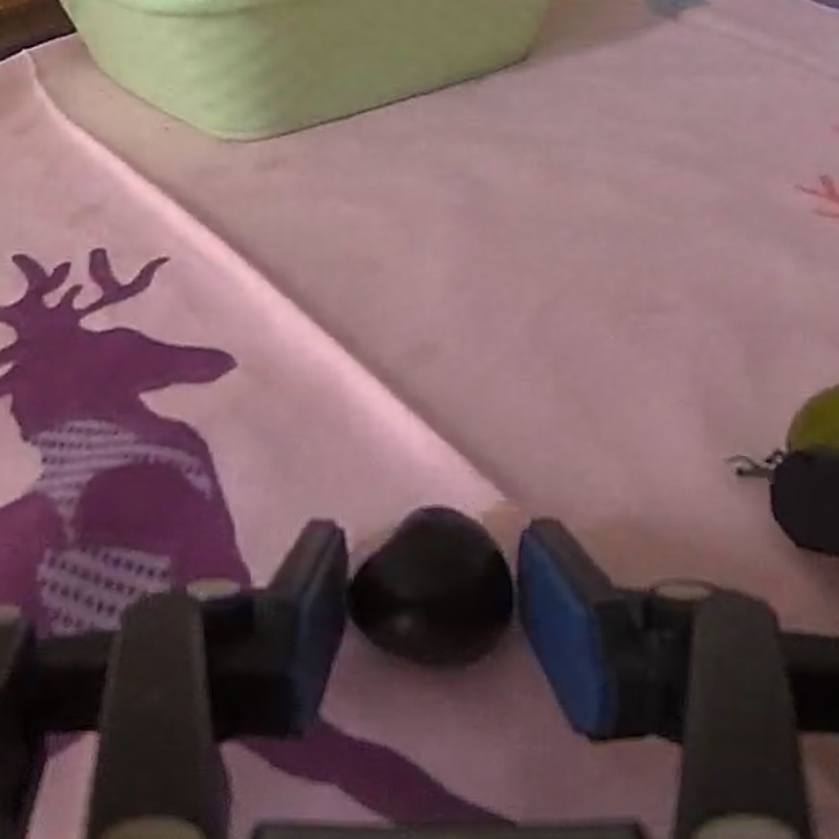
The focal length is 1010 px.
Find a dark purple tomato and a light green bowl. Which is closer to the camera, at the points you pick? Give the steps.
Dark purple tomato: pixel (432, 588), depth ≈ 14.2 cm
Light green bowl: pixel (317, 33), depth ≈ 28.7 cm
Compare the depths: 14.2 < 28.7
Closer to the camera: dark purple tomato
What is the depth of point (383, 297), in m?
0.234
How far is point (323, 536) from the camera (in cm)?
14.3
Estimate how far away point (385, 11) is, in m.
0.297
